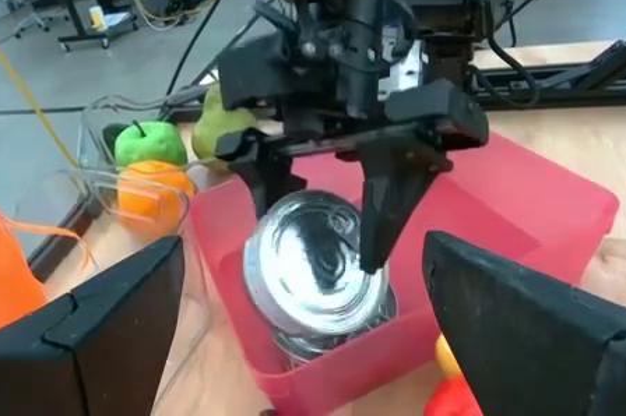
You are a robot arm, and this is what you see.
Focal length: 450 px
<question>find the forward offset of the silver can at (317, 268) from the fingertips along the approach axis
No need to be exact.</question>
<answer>130 mm.</answer>
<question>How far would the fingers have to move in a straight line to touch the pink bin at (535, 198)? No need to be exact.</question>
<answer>303 mm.</answer>
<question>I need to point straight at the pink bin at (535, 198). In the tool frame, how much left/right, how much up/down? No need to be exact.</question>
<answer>197 mm right, then 81 mm down.</answer>
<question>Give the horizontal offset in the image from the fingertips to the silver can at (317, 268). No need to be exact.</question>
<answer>23 mm right.</answer>
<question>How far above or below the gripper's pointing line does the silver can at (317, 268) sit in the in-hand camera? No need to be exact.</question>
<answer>88 mm down.</answer>
